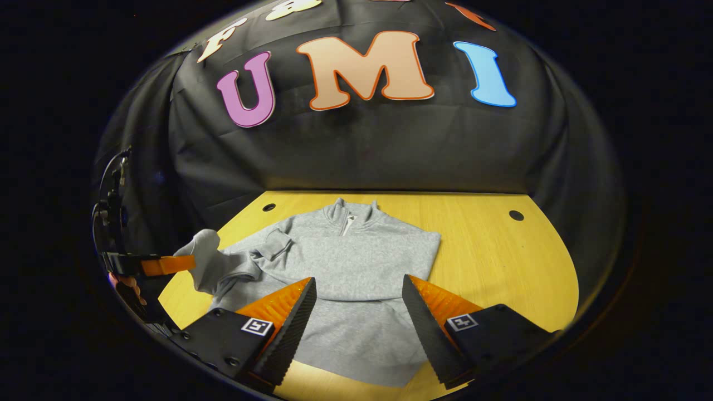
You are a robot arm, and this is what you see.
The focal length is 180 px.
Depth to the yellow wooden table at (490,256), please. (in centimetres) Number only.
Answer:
29.3
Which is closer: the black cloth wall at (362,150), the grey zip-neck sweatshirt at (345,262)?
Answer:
grey zip-neck sweatshirt
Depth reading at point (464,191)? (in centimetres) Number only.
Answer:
53.8
